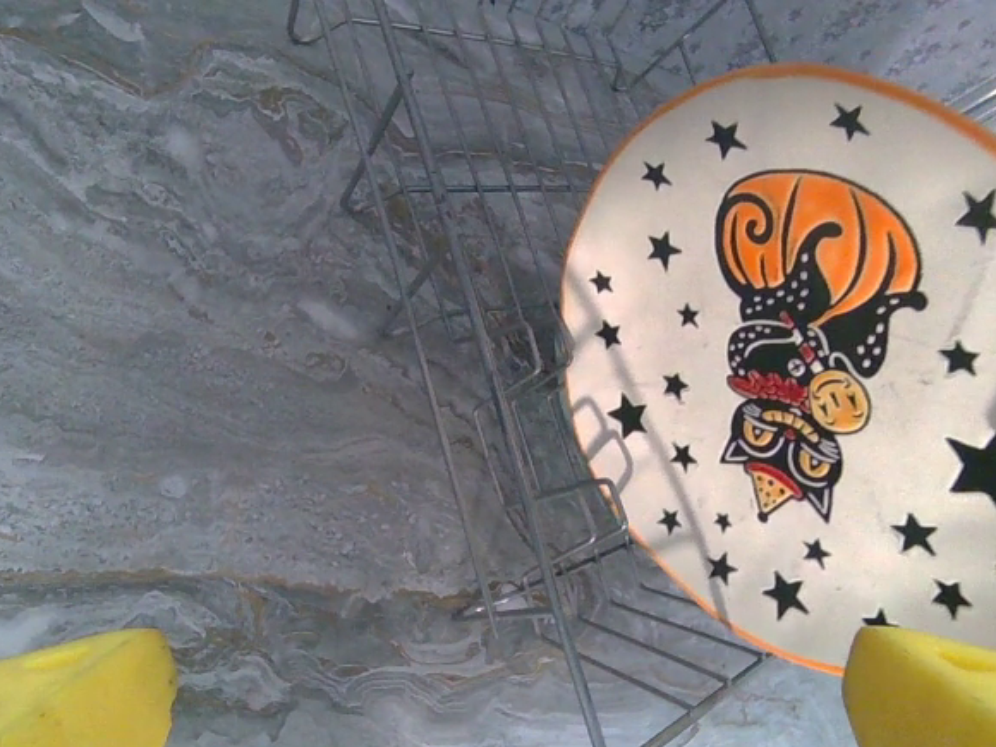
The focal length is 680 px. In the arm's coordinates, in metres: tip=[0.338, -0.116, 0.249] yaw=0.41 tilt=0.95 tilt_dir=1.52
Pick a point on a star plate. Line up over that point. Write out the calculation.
Star plate: pixel (801, 344)
Spot straight below the gripper: (211, 671)
Offset right in the image: about 0.148 m
Offset up in the image: about 0.108 m
Image right, in the arm's axes = (cos(yaw), sin(yaw)) = (cos(0.41), sin(0.41)) = (0.917, 0.399)
Image up, in the arm's axes = (-sin(yaw), cos(yaw)) = (-0.399, 0.917)
Move = offset right * image right + offset up * image up = 0.148 * (0.917, 0.399) + 0.108 * (-0.399, 0.917) = (0.093, 0.158) m
Target = tip + move = (0.338, -0.116) + (0.093, 0.158) = (0.431, 0.042) m
Distance to move = sqrt(0.093^2 + 0.158^2) = 0.183 m
Already lined up (within 0.02 m)? 0.183 >= 0.02, so no
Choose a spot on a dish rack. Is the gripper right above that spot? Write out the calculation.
Dish rack: pixel (509, 344)
Spot straight below the gripper: (211, 671)
Offset right in the image: about 0.144 m
Offset up in the image: about 0.189 m
Image right, in the arm's axes = (cos(yaw), sin(yaw)) = (cos(0.41), sin(0.41)) = (0.917, 0.399)
Image up, in the arm's axes = (-sin(yaw), cos(yaw)) = (-0.399, 0.917)
Move = offset right * image right + offset up * image up = 0.144 * (0.917, 0.399) + 0.189 * (-0.399, 0.917) = (0.057, 0.231) m
Target = tip + move = (0.338, -0.116) + (0.057, 0.231) = (0.395, 0.115) m
Distance to move = sqrt(0.057^2 + 0.231^2) = 0.238 m
Lined up (within 0.02 m)? 0.238 >= 0.02, so no
